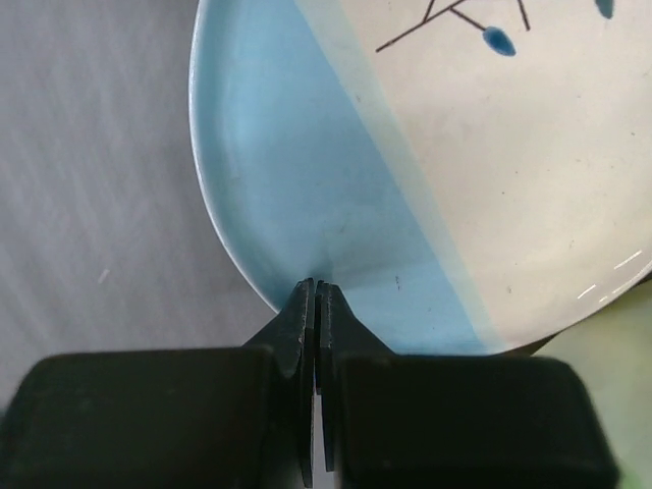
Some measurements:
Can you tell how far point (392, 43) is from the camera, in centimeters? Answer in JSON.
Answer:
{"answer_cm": 11.9}
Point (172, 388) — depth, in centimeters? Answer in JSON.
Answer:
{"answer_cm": 3.4}
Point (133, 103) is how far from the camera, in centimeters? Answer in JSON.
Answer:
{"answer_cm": 11.7}
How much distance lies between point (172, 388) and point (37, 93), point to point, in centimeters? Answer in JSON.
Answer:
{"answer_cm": 11.7}
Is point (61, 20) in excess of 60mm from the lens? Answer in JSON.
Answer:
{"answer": true}
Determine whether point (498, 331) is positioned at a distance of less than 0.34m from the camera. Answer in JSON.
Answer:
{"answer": true}
